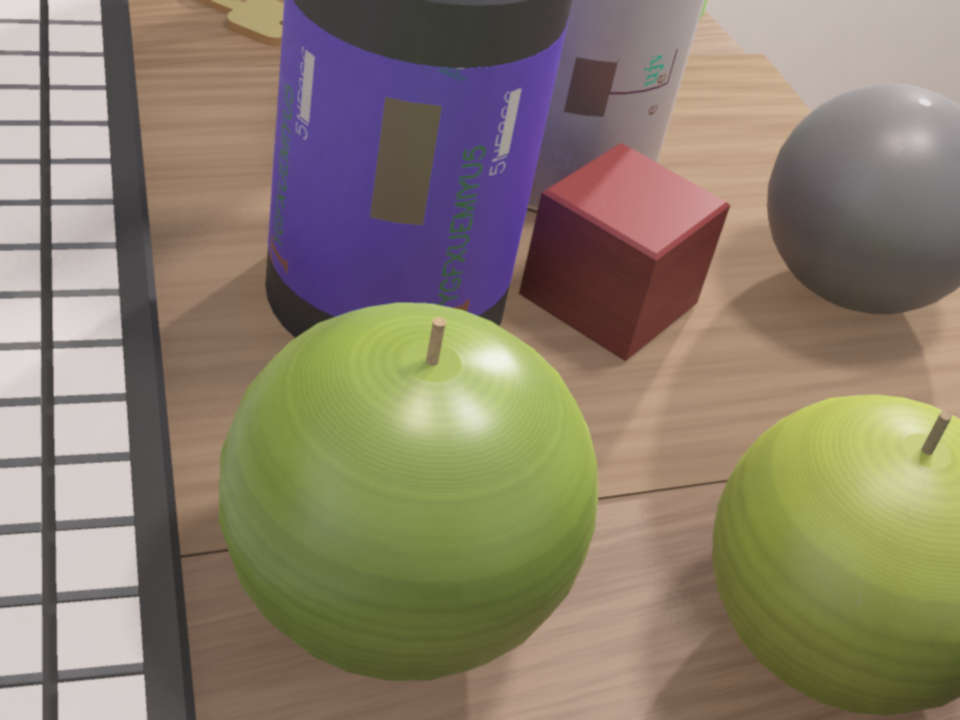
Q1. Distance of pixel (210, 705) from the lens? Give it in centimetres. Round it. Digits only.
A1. 29

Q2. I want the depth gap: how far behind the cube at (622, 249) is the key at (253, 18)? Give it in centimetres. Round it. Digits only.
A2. 12

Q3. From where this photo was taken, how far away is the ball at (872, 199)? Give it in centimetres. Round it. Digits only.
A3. 38

